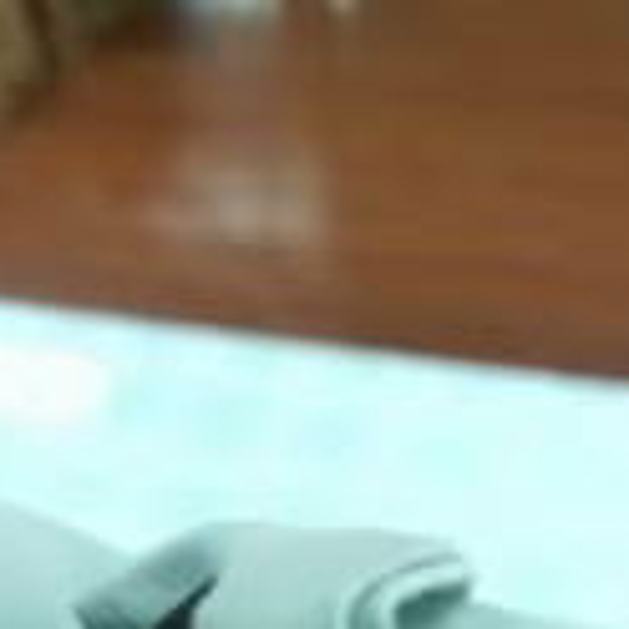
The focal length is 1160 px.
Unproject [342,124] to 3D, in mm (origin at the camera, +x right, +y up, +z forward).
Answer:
(22, 157, 979)

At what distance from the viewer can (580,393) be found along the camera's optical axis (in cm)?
78.4

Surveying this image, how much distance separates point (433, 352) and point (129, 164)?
0.322m

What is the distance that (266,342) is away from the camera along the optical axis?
833 mm

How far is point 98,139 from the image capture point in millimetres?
995

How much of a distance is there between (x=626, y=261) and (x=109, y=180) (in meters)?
0.413

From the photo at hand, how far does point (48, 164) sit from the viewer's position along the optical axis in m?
0.980

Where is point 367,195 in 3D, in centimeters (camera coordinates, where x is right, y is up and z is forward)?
(4.1, 9.3, 92.2)

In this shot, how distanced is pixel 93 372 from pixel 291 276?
0.164 m

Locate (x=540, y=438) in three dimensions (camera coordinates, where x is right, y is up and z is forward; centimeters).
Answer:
(14.6, -8.1, 76.3)

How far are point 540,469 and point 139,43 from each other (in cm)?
56.8

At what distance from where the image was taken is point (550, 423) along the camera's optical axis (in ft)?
2.528

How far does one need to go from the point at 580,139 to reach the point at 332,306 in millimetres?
252

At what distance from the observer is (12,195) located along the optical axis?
95.8 centimetres

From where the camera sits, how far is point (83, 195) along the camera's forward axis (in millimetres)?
951

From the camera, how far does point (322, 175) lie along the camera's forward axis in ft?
3.090

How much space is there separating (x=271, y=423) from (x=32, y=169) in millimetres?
343

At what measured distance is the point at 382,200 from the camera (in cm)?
91.7
